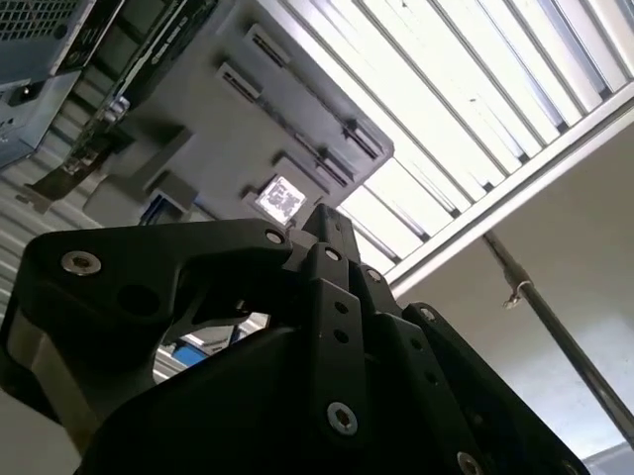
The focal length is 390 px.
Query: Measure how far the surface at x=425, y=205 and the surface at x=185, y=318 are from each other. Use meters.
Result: 0.336 m
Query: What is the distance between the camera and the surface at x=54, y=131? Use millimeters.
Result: 352 mm
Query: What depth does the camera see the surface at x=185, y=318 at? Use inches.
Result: 3.6 in
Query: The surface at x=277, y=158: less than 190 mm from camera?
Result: no
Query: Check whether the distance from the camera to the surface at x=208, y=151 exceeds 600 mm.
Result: no
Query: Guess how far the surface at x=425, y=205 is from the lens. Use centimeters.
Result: 39.3 cm
